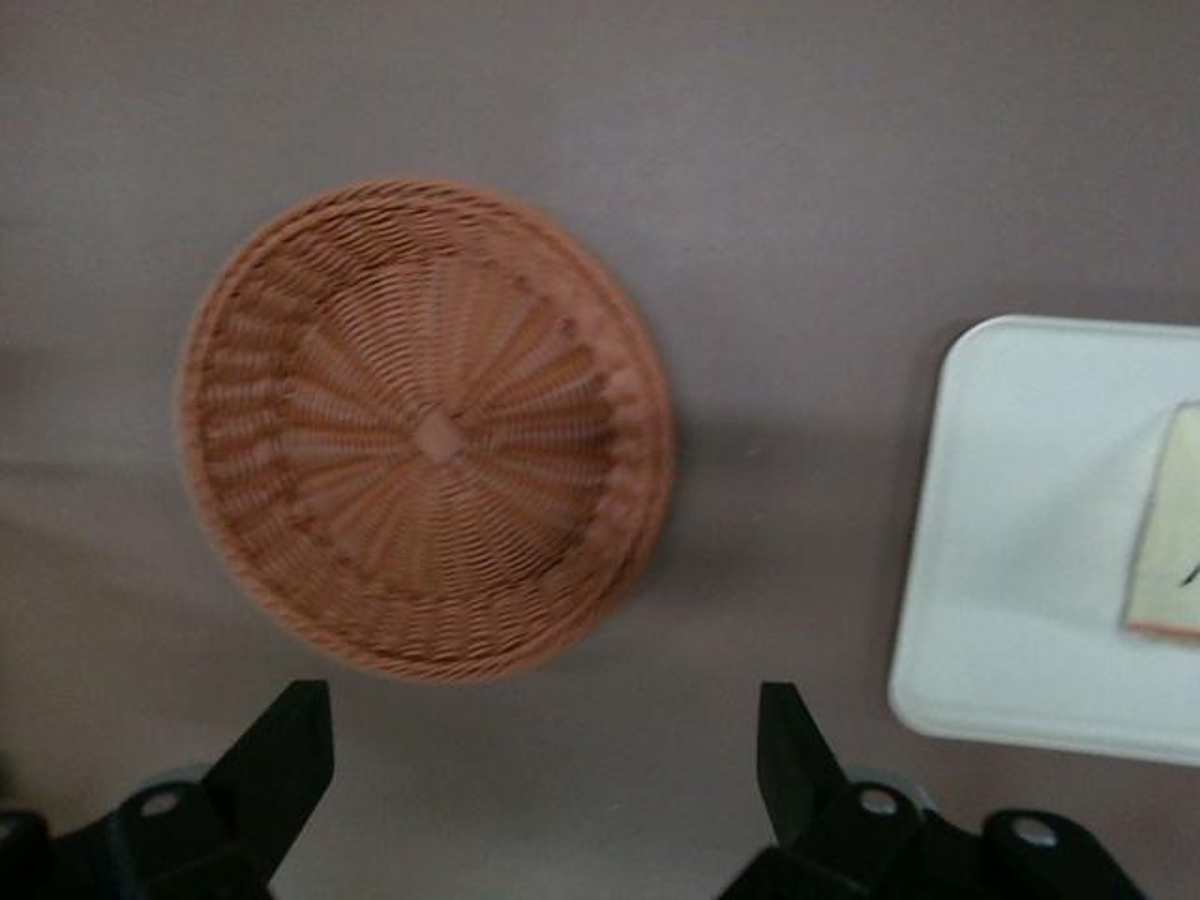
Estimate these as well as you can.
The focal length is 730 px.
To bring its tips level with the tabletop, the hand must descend 30.3 centimeters.
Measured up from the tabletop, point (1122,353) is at 0.0 centimeters.
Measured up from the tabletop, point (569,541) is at 1.6 centimeters.
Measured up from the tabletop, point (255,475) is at 2.8 centimeters.
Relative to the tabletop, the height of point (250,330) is 3.7 centimeters.
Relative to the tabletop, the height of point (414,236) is 2.9 centimeters.
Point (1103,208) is 0.0 centimeters above the tabletop.
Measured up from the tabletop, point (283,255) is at 4.7 centimeters.
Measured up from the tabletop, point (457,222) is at 4.2 centimeters.
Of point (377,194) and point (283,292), point (283,292) is lower.
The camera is 44.9 centimeters above the tabletop.
